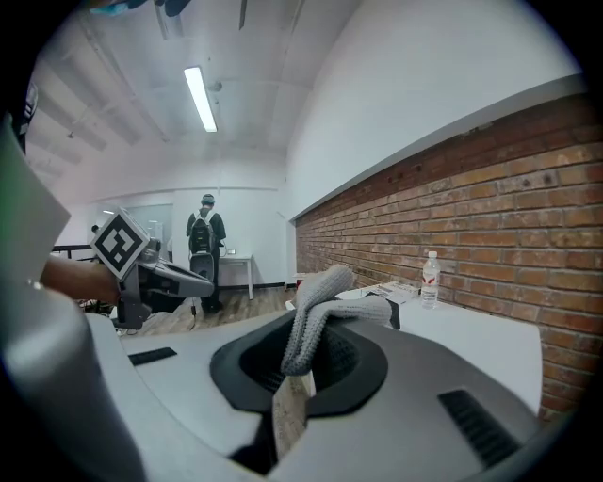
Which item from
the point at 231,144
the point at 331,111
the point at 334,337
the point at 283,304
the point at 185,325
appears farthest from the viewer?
the point at 231,144

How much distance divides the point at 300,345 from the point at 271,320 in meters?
0.023

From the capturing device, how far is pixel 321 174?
51.76 inches

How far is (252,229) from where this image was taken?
289.1 centimetres

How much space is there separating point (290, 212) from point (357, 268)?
190.0 centimetres

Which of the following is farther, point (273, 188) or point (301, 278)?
point (273, 188)

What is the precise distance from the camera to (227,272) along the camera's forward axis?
2662 millimetres

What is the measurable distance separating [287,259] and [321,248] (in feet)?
4.662

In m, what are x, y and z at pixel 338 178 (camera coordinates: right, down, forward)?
(0.278, -0.476, 1.036)

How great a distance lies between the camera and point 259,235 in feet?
9.595

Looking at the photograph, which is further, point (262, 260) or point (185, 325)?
point (262, 260)

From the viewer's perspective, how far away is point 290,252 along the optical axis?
9.813ft

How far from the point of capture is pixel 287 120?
7.329ft

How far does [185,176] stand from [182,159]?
45.1 centimetres

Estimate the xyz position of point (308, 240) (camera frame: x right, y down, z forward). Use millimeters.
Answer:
(88, 13, 2180)

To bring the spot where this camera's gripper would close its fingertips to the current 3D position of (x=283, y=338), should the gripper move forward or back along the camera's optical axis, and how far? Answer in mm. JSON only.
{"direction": "back", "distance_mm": 32}

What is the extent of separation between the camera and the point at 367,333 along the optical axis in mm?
63

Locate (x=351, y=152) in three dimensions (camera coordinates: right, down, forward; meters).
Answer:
(0.332, -0.588, 0.849)

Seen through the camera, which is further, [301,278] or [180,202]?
[180,202]

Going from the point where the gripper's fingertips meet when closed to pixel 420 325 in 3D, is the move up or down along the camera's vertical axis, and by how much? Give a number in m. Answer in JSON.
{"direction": "down", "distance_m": 0.229}

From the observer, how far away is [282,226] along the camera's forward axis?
3.038 meters

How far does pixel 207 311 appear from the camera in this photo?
1763mm

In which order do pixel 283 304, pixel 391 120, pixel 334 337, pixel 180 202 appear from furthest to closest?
1. pixel 180 202
2. pixel 283 304
3. pixel 391 120
4. pixel 334 337

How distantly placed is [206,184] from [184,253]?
60.99 inches

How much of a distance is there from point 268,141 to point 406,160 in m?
3.193

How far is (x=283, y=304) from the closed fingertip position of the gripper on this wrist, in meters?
2.305

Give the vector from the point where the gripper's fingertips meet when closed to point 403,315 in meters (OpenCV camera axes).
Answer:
(0.379, 0.228, 0.317)
